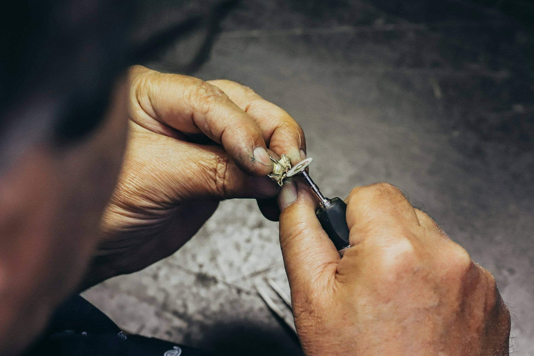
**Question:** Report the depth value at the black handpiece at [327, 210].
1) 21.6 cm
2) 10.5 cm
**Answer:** 1

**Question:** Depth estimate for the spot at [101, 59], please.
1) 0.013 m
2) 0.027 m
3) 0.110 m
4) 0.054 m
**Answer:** 3

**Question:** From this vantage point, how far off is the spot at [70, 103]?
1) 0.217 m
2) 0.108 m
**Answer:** 2

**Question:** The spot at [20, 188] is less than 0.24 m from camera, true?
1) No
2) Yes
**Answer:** 2

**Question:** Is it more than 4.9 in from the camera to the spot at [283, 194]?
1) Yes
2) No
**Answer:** 1

